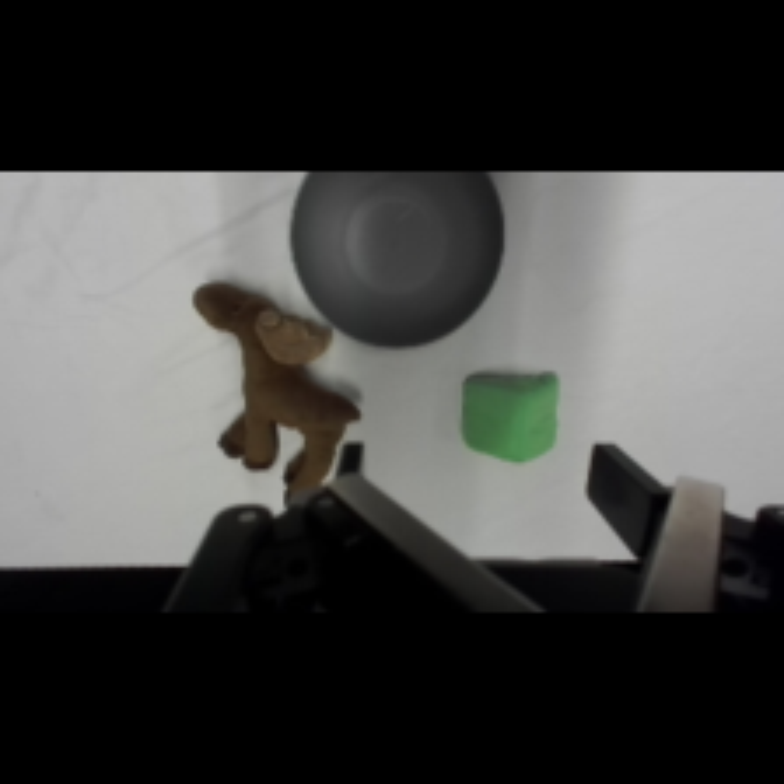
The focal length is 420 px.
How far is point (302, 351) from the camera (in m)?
0.377
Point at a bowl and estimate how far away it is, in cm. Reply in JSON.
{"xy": [397, 253], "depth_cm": 39.1}
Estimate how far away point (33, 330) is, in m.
0.423
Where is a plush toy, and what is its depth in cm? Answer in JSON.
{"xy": [271, 390], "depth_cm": 39.2}
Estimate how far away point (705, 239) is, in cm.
40.7
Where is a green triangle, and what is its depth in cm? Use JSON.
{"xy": [509, 414], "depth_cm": 42.1}
